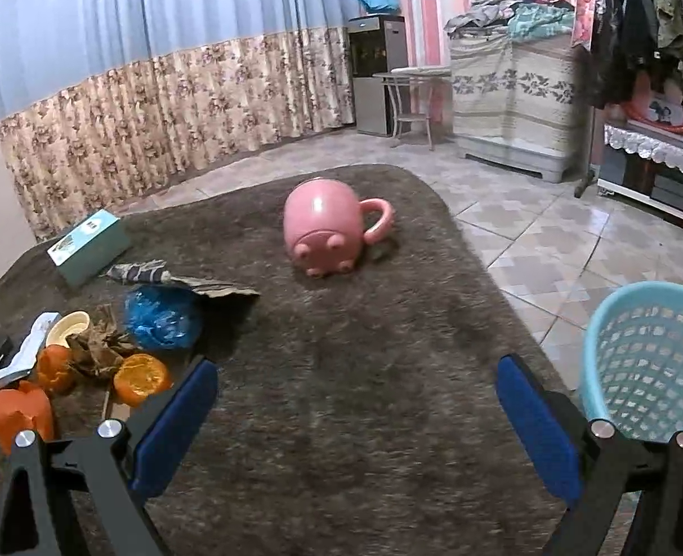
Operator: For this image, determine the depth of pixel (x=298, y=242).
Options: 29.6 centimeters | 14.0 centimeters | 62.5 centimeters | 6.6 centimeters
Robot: 29.6 centimeters
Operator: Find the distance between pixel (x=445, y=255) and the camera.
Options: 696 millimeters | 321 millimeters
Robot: 321 millimeters
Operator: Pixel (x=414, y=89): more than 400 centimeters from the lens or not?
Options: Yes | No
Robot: No
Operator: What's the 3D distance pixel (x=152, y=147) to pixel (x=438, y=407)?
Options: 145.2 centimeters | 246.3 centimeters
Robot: 246.3 centimeters
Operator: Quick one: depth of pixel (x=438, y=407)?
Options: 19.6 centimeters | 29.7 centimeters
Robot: 19.6 centimeters
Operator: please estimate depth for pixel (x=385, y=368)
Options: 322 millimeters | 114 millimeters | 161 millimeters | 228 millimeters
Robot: 228 millimeters
